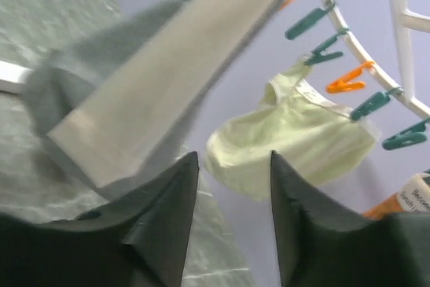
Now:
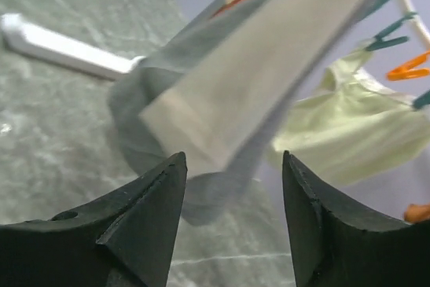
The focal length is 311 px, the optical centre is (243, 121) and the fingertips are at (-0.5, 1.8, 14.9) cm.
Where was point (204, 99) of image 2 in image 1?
[112, 119]
